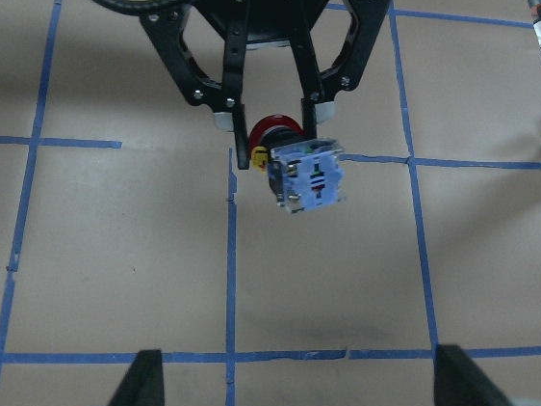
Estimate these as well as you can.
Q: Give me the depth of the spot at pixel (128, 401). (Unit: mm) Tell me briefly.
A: Roughly 115 mm.
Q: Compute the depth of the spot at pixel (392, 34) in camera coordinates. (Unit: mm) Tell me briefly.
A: 664 mm from the camera.
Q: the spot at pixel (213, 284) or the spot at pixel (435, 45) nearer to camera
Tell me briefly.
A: I'd say the spot at pixel (213, 284).
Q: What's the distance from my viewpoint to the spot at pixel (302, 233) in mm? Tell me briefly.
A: 547 mm from the camera.
